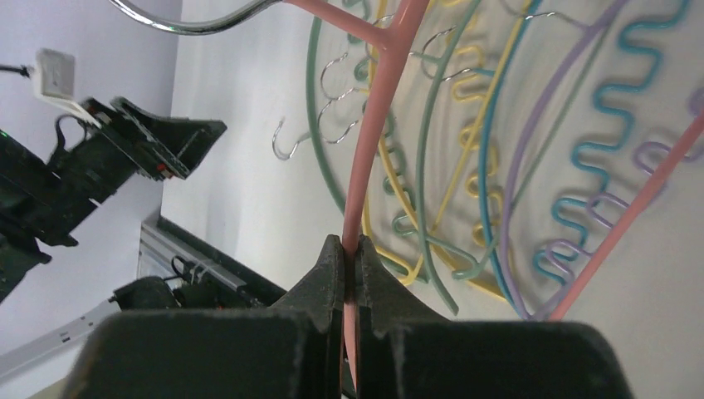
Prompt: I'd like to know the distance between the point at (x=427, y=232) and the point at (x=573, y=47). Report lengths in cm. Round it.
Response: Roughly 21 cm.

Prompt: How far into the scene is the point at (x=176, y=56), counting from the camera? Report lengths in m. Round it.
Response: Roughly 0.77 m.

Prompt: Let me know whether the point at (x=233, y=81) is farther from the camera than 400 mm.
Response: Yep.

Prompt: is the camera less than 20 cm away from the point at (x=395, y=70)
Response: Yep.

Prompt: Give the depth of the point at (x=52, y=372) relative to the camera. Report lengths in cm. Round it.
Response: Roughly 45 cm.

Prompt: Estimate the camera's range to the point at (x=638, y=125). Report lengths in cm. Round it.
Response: Roughly 27 cm.

